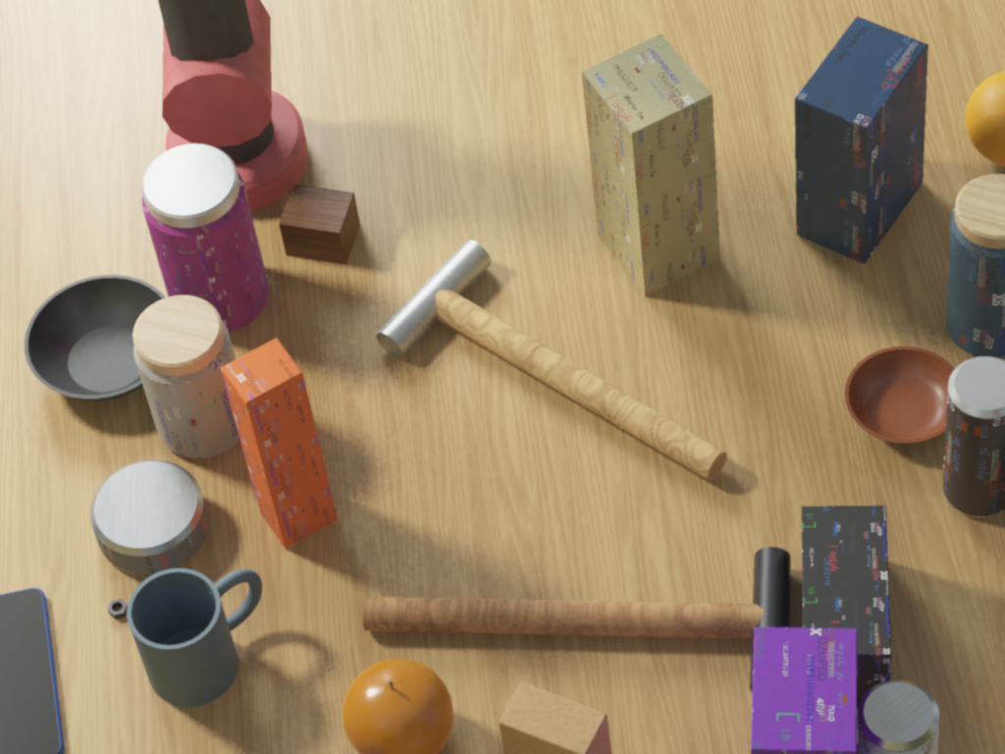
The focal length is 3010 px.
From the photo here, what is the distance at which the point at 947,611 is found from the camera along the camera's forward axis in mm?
2160

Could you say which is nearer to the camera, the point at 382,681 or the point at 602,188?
the point at 382,681

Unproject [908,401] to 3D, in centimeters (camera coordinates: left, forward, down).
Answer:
(-30.5, 226.5, 1.8)

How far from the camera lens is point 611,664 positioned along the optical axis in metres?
2.158

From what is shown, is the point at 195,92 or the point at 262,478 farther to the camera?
the point at 195,92

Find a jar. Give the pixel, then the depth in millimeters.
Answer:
[186,375], 2211 millimeters

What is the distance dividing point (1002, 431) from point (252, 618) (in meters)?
0.559

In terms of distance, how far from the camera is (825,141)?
225.9 cm

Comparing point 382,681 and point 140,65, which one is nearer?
point 382,681

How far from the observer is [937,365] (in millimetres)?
2266

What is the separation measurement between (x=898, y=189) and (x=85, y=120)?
679 millimetres

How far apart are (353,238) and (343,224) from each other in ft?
0.125

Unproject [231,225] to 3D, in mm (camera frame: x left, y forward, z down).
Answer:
(204, 2269, -114)

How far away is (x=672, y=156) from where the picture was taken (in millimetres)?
2237

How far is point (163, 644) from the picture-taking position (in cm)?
219.7

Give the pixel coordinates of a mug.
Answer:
[188, 632]

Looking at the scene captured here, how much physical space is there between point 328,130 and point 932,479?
596 mm

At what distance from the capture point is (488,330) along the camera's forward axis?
2314 millimetres

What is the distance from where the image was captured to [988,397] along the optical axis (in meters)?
2.103
